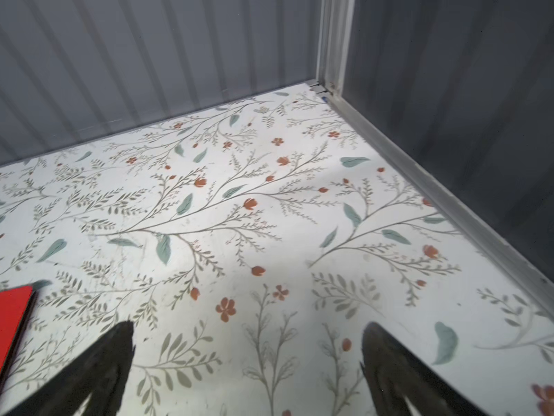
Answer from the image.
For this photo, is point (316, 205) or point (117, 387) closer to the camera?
point (117, 387)
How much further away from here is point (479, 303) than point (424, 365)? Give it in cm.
10.8
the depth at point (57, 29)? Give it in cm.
28.5
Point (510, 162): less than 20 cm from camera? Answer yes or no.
no
